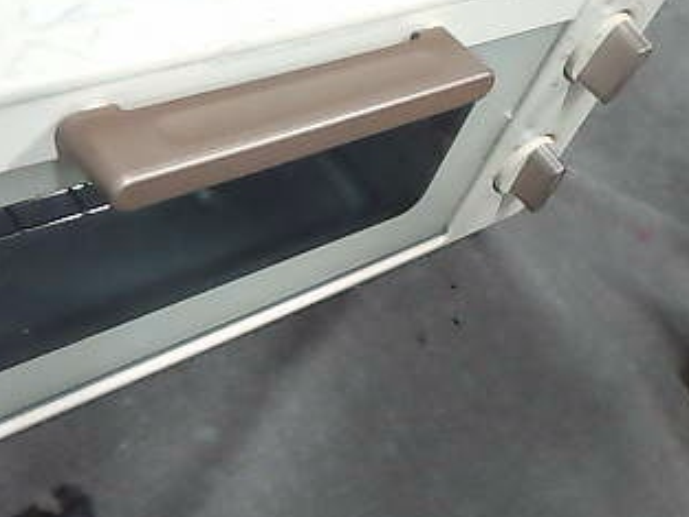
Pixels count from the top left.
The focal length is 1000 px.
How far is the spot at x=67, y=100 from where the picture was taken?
24.8 cm

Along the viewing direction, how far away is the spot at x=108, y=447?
40.9 cm

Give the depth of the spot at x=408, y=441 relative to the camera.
45.1 cm

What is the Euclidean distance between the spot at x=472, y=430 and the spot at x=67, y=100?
27.9 cm

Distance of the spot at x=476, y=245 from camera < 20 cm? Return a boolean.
false

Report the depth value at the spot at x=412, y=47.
31.2 cm

